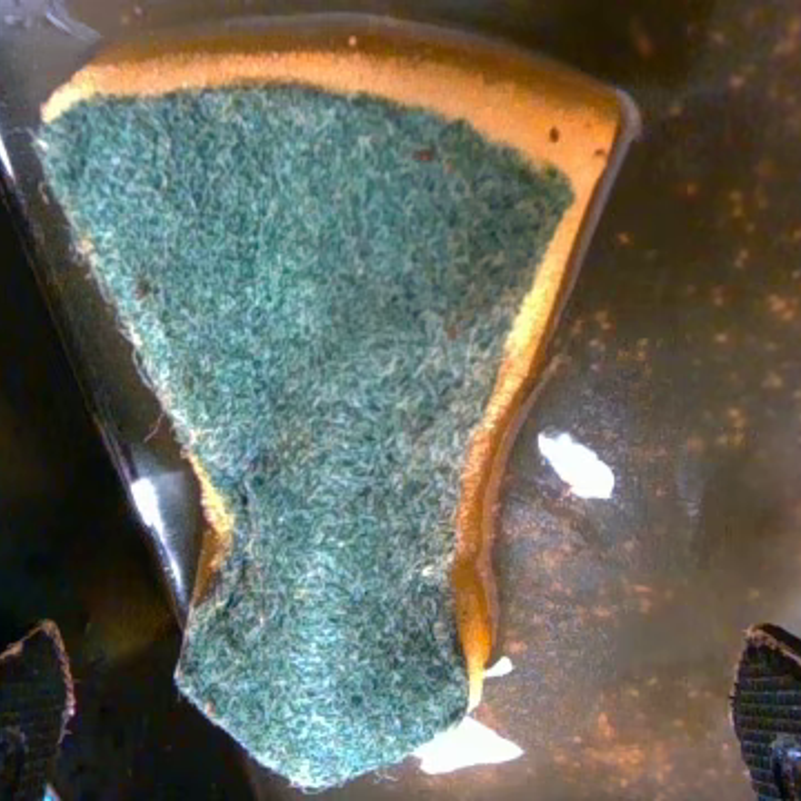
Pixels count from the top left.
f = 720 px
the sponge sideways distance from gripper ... left by 0.7 cm
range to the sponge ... 7.0 cm
